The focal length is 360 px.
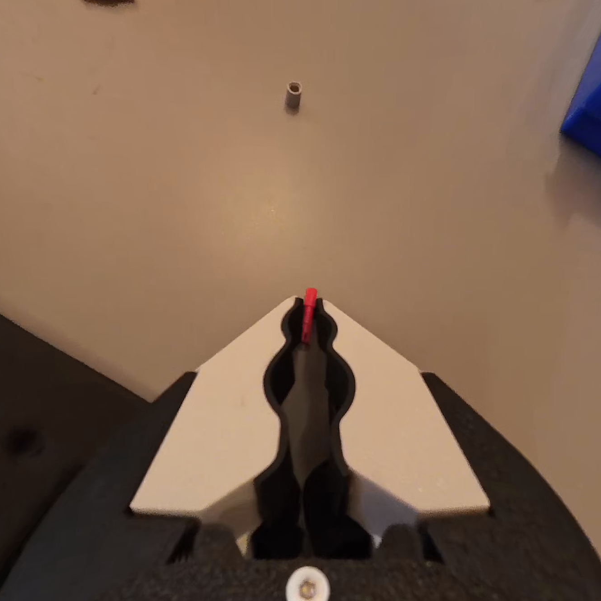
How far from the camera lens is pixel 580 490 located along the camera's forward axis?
0.478 feet

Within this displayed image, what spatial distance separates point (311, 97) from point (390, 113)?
0.139ft

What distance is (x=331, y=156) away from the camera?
18.5 centimetres

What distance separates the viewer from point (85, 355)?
0.440 feet

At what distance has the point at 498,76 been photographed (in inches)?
8.85

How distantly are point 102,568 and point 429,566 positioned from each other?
0.162ft

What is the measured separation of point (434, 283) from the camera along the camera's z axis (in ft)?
0.56

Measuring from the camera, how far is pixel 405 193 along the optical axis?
18.5 centimetres

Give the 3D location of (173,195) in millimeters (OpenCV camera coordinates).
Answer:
(-54, -43, 163)

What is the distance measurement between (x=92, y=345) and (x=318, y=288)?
90 mm

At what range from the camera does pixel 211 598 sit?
4.5cm

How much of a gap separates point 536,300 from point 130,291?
185 mm

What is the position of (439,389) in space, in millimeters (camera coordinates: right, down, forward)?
(34, 22, 87)

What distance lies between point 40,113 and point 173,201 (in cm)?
6.5

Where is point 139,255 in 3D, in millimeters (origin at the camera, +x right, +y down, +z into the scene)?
(-64, -17, 151)

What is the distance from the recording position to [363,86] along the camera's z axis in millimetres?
204

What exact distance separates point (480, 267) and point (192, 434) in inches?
6.17

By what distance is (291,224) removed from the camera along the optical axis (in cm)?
16.8
